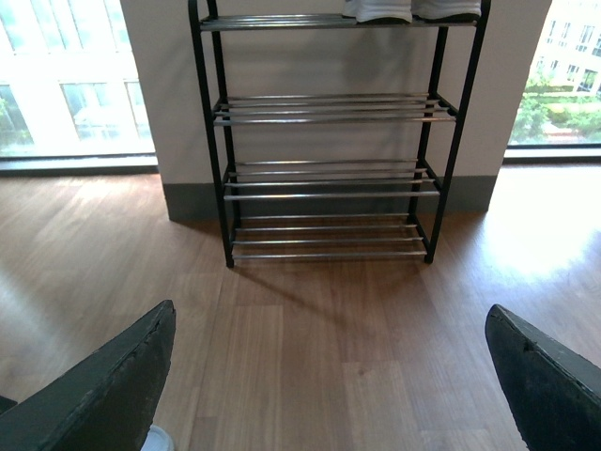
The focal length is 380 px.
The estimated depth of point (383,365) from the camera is 0.675 meters.
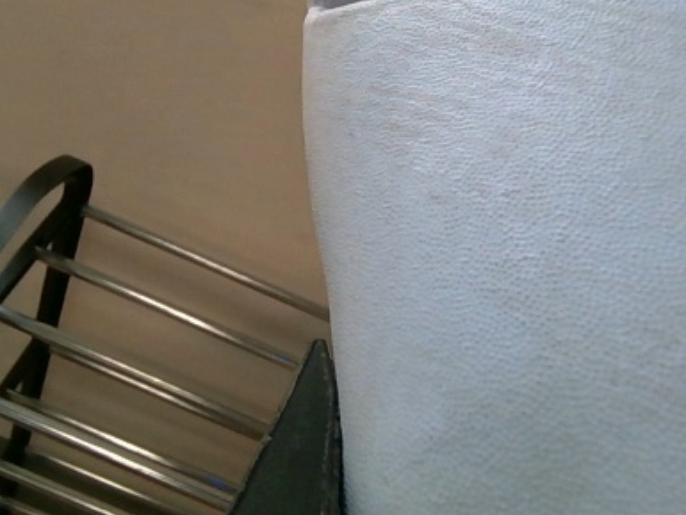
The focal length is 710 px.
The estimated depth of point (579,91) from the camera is 0.074 meters.
